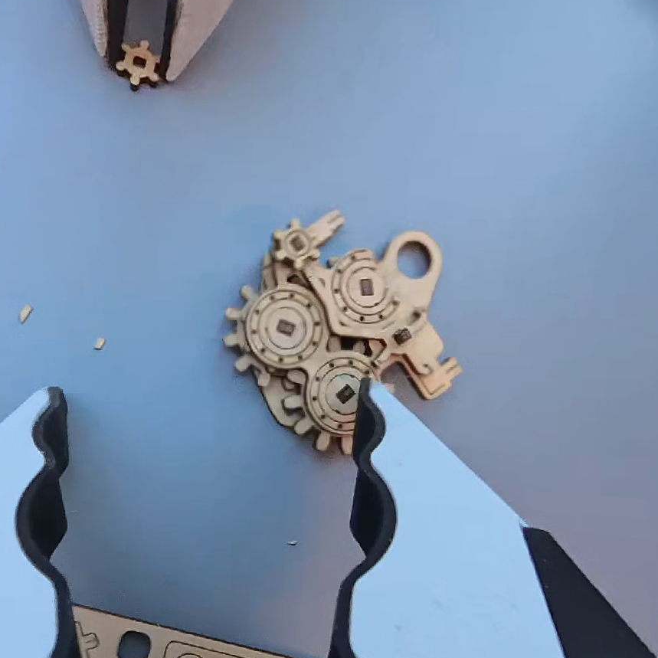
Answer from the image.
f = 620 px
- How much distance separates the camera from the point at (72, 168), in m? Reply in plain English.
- The z-distance from the camera to the point at (72, 168) is 0.16 m.
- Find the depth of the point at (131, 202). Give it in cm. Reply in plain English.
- Looking through the camera, the point at (131, 202) is about 16 cm away.
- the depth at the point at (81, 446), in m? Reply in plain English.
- The point at (81, 446) appears at a camera distance of 0.14 m.
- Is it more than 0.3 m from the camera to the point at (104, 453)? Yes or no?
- No
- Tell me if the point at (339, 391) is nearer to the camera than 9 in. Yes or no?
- Yes
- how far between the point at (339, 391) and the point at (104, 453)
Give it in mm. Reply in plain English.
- distance from the point at (339, 391) to the point at (104, 453) is roughly 61 mm
